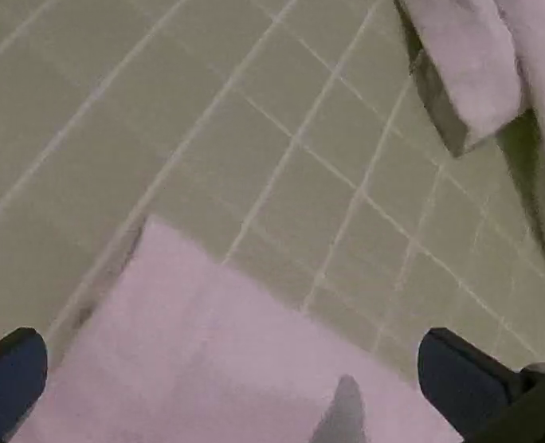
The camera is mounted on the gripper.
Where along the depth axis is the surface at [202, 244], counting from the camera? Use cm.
Somewhere near 21.5 cm.

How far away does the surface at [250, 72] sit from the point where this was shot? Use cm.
Its depth is about 24.6 cm.

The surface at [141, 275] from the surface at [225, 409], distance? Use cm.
About 5.5 cm, straight-line.

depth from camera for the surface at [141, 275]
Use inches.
7.8 in.

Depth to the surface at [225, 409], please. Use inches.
That's 7.9 in.

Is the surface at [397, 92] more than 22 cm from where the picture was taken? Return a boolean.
true

